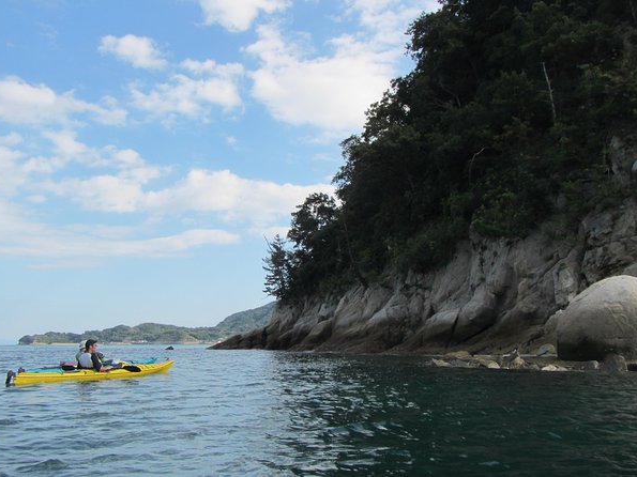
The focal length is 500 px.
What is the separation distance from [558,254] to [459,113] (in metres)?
15.4

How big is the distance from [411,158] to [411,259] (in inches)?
386

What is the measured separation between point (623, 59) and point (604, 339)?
18.5 metres

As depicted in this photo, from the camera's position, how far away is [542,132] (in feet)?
105

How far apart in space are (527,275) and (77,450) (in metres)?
22.5

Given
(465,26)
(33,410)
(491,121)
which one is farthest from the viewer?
(465,26)

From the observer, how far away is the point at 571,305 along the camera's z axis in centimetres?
1789

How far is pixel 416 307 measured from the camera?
35.9 meters

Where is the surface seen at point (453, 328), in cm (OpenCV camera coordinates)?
(782, 524, 2901)

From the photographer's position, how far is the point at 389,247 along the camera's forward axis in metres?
43.3

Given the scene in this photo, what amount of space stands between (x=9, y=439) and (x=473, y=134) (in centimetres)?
3123

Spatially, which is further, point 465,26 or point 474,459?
point 465,26

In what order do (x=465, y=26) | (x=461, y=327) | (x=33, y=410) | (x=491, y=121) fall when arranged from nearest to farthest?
(x=33, y=410) < (x=461, y=327) < (x=491, y=121) < (x=465, y=26)

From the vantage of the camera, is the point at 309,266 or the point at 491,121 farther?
the point at 309,266

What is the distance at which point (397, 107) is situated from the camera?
156 feet

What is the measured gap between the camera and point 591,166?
25.6 m

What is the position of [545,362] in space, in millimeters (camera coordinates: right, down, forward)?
(8467, 4612, 18602)

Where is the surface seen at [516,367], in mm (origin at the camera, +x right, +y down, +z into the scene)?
(7531, 4903, 18982)

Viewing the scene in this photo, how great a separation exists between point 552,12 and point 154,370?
32623 millimetres

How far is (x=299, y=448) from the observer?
896 centimetres

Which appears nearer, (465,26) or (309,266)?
(465,26)

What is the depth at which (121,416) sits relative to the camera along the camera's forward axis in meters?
13.3

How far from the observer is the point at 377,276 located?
43712 mm
